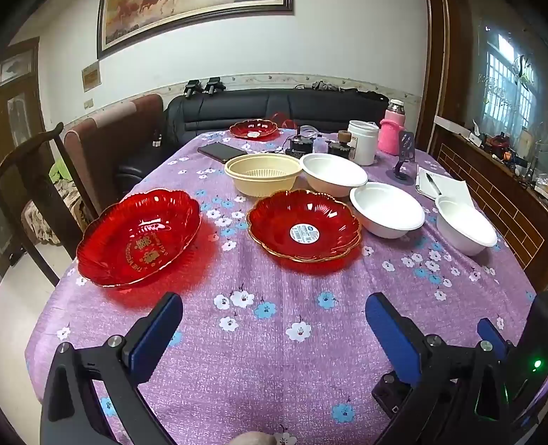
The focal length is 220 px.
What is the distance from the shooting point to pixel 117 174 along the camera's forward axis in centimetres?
113.5

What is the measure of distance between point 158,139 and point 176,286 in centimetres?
157.2

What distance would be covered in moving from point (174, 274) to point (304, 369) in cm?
19.3

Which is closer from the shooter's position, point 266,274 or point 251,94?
point 266,274

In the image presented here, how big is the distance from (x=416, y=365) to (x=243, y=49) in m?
1.93

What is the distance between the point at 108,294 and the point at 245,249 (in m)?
0.21

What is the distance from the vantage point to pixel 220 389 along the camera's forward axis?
0.490 ft

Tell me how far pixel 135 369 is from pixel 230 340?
156 millimetres

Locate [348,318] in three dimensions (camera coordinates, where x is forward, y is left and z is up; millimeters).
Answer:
(211, -82, -105)

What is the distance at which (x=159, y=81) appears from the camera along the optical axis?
1.44 meters

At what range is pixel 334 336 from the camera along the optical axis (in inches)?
7.69

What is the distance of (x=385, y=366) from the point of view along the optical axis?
0.16m

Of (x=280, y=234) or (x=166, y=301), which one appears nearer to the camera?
(x=166, y=301)

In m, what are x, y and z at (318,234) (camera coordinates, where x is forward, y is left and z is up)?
(0.319, -0.067, -0.018)

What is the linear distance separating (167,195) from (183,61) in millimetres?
1789

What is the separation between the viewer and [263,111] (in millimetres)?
1408

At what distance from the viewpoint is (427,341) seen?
0.06 m

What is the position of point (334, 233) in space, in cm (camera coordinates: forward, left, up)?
(31.7, -9.1, -1.6)

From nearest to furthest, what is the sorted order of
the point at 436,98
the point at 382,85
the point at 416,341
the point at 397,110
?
the point at 416,341, the point at 397,110, the point at 436,98, the point at 382,85

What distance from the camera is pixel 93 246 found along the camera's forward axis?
9.42 inches

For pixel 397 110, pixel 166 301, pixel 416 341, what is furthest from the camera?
pixel 397 110

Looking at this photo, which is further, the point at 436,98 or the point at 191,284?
the point at 436,98

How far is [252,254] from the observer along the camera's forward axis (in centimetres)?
28.8
